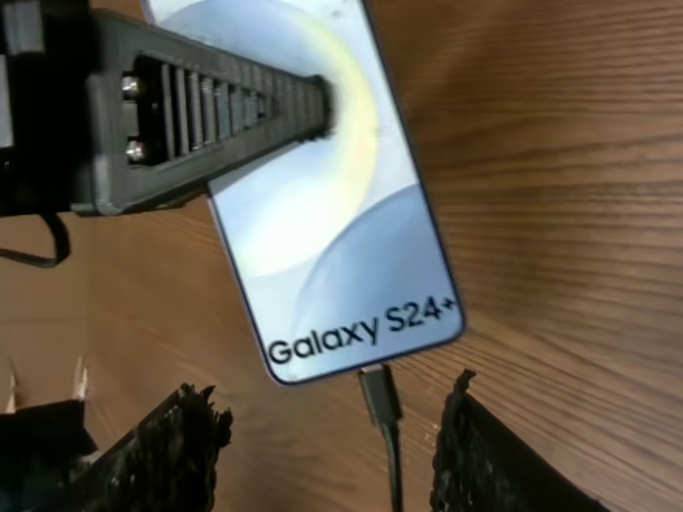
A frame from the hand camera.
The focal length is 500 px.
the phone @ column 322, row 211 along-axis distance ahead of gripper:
90mm
